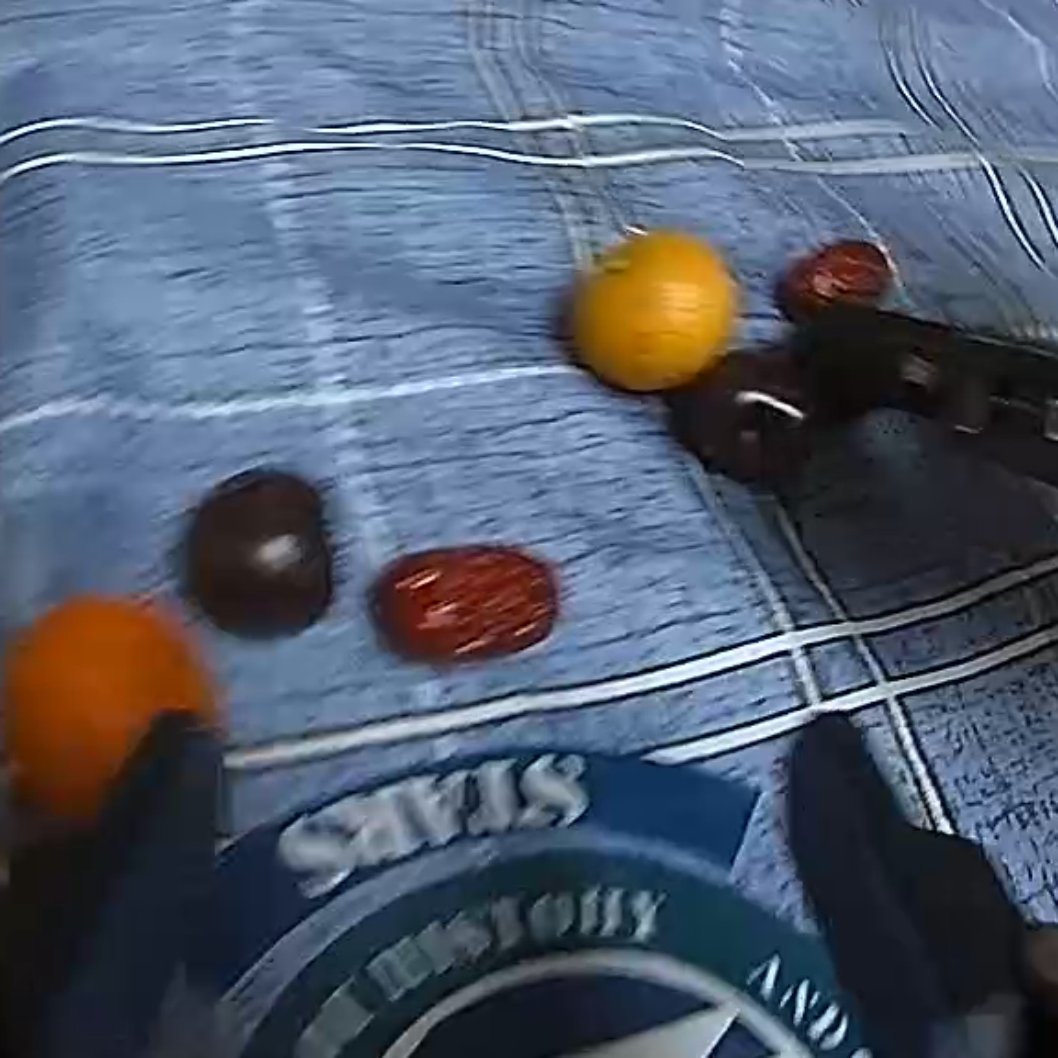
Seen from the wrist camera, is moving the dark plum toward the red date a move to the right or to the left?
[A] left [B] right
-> B
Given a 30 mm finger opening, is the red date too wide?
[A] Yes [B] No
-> B
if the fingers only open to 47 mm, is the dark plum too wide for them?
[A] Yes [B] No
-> B
